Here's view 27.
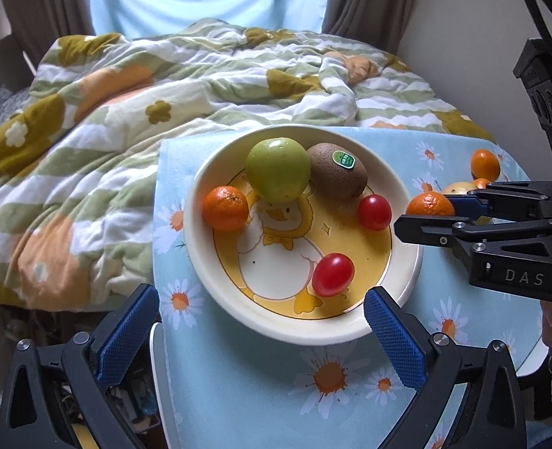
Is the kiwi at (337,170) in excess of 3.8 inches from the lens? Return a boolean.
true
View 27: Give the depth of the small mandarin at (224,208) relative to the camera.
6.9 inches
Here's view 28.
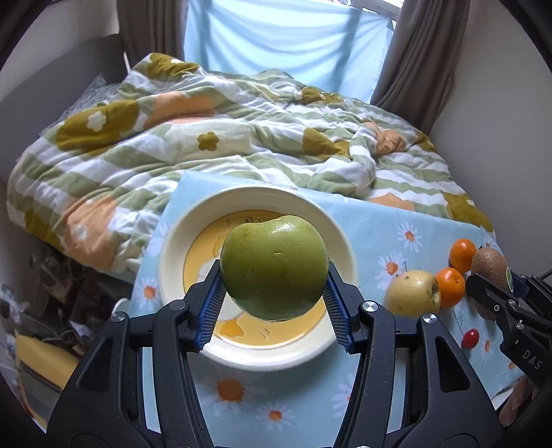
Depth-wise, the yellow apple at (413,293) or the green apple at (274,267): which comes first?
the green apple
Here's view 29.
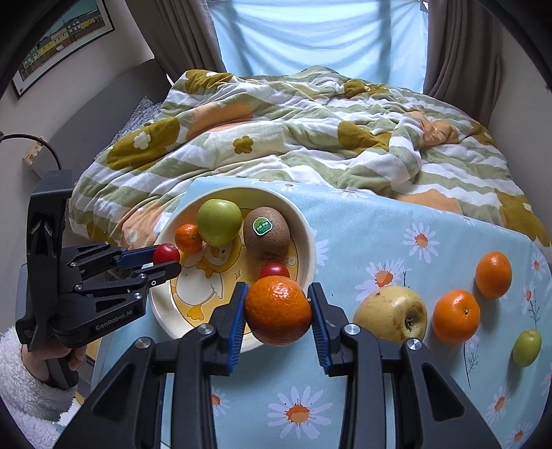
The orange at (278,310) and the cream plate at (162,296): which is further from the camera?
the cream plate
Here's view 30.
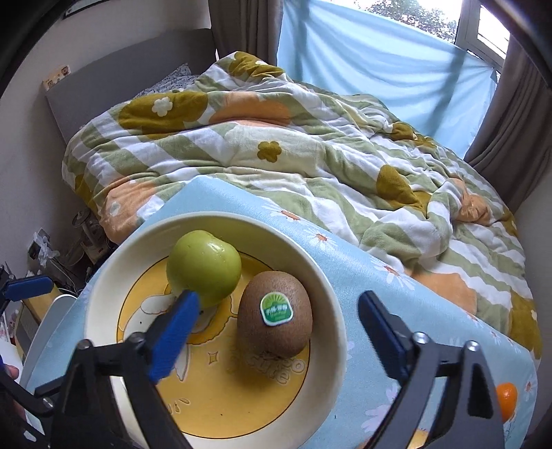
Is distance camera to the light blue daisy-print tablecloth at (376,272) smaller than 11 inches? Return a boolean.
true
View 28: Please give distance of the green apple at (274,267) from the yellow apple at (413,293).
7.1 inches
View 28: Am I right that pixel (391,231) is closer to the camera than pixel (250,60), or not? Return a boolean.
true
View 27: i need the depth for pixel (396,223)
5.8 inches
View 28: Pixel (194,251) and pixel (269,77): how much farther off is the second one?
29.2 inches
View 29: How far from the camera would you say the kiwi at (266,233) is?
8.4 inches
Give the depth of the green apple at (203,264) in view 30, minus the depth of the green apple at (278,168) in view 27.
-2.2 inches
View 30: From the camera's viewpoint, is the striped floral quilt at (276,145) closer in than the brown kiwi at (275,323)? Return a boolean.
false
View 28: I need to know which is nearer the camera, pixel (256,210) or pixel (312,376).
pixel (312,376)
